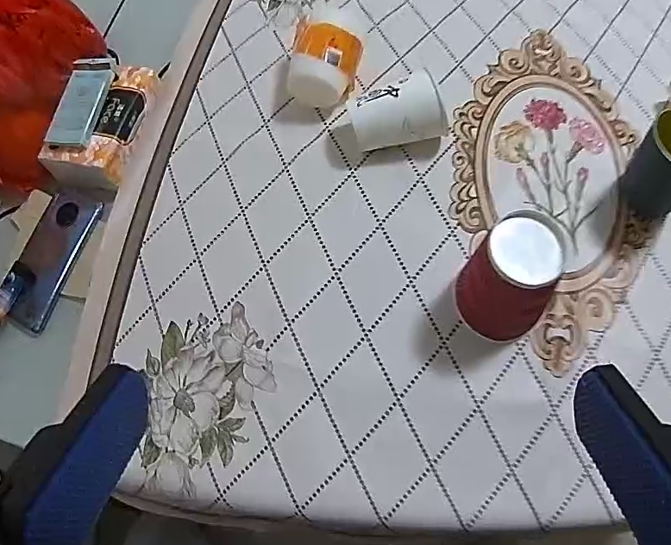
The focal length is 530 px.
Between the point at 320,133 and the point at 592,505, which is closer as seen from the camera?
the point at 592,505

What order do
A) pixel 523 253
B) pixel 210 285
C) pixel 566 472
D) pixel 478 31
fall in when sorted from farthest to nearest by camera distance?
pixel 478 31 > pixel 210 285 > pixel 566 472 > pixel 523 253

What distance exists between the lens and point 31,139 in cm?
52.8

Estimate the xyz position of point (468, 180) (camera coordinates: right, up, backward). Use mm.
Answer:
(135, 92, -520)

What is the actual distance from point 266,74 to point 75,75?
23.0 centimetres

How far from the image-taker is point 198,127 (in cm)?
57.5

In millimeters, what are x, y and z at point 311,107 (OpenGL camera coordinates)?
(-27, 183, -569)

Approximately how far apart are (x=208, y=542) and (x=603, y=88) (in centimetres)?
110.7

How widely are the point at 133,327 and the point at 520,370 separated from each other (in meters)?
0.367

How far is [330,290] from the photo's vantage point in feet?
1.615

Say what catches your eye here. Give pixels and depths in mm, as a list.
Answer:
- red cup (505, 274): 366 mm

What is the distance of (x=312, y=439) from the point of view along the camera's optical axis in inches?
17.47

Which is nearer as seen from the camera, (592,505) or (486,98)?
(592,505)

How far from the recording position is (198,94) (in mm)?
592

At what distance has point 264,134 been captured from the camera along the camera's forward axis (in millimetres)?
561

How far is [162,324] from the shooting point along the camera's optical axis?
0.493 metres

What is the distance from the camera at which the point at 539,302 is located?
39.4cm

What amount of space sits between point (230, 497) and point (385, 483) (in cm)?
13.4
